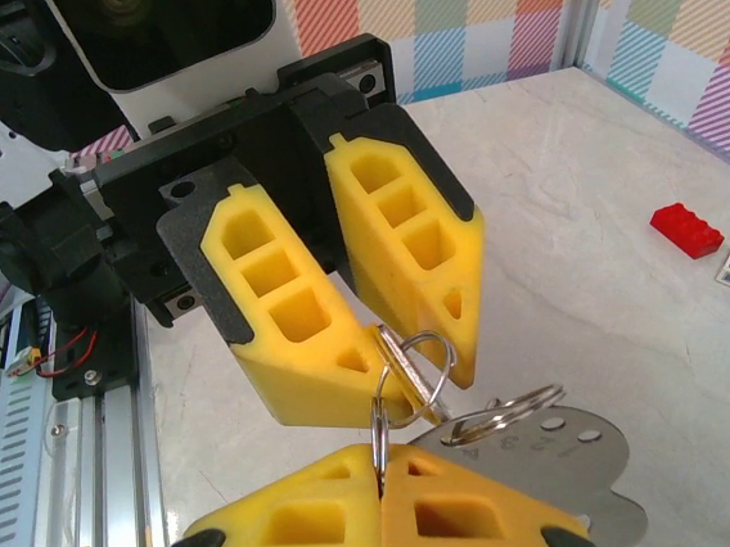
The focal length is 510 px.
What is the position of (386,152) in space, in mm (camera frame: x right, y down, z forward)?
(5, -31, 130)

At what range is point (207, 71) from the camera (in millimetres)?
135

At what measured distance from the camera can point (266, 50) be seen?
0.139 meters

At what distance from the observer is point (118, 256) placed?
14.1 cm

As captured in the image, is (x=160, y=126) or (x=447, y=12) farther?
(x=447, y=12)

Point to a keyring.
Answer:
(438,384)

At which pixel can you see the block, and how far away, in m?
(685,229), 0.516 m

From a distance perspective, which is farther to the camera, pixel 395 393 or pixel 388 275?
pixel 388 275

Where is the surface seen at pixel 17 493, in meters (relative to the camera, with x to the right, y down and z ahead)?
(-0.265, 0.168, 0.381)

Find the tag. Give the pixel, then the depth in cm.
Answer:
(553, 453), 9.8 cm

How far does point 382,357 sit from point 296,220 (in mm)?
71

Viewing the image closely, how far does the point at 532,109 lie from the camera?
739 millimetres

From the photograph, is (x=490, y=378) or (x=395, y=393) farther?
(x=490, y=378)

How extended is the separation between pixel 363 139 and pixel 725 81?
28.26 inches

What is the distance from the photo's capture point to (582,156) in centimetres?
65.0

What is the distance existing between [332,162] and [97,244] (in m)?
0.368

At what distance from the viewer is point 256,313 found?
0.108 m

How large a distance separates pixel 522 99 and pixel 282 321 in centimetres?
75.2

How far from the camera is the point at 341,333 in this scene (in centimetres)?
10.6

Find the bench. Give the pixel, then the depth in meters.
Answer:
(571, 233), 0.549 meters

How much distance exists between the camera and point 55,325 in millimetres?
493
